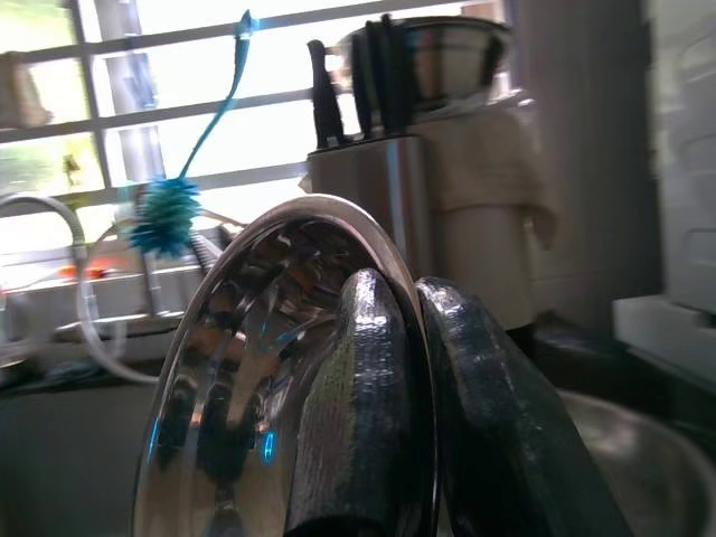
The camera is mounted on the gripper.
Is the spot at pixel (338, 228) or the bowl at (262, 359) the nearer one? the spot at pixel (338, 228)
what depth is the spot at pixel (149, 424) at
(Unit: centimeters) 18.4 centimeters
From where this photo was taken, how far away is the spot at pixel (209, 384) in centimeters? 19.3 centimeters
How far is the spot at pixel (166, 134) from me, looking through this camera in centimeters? 70.5 centimeters
